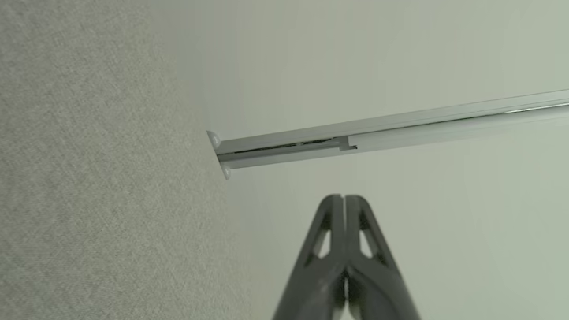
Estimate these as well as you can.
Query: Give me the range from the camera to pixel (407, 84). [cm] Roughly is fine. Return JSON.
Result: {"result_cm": 68}
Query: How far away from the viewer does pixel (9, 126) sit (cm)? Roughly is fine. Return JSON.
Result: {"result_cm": 19}
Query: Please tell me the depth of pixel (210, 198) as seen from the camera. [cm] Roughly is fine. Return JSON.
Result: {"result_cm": 39}
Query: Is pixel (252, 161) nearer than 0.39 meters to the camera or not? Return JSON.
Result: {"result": false}
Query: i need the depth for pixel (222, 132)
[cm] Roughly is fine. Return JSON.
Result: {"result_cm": 78}
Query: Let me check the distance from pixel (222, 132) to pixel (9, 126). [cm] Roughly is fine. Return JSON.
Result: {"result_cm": 59}
